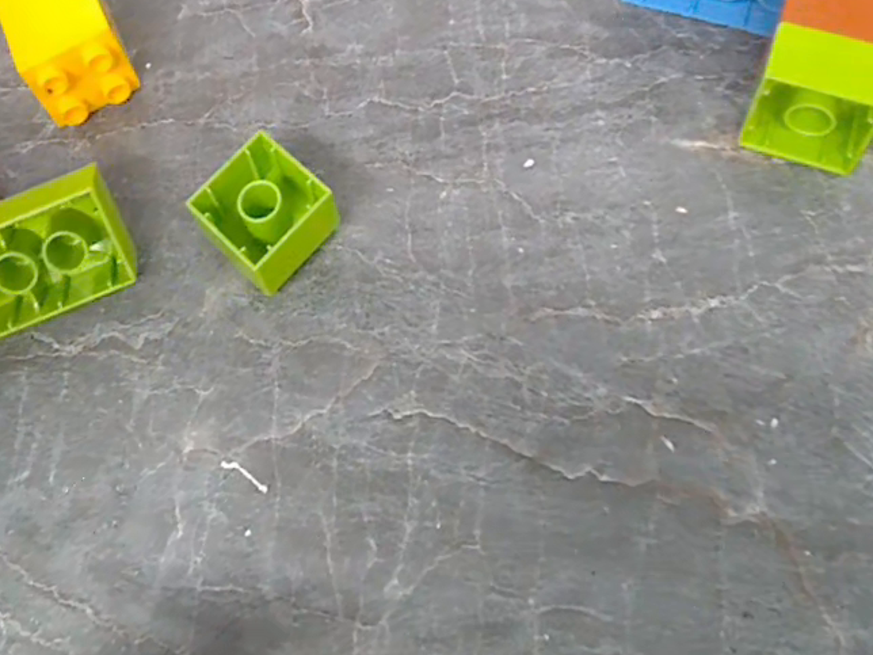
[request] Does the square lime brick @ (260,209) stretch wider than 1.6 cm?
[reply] yes
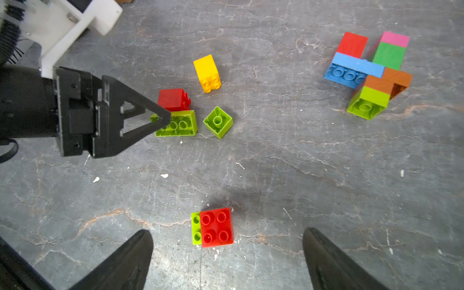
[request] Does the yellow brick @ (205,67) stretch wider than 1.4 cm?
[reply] yes
